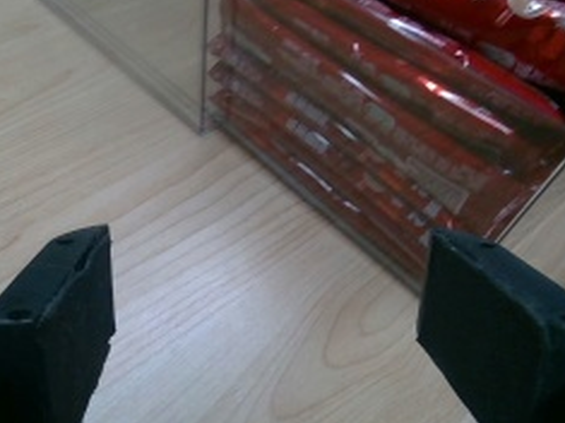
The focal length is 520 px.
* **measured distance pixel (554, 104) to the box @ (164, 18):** 25.8 cm
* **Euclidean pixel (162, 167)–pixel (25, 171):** 6.6 cm
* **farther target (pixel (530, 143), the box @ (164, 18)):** the box @ (164, 18)
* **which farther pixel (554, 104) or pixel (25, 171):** pixel (25, 171)
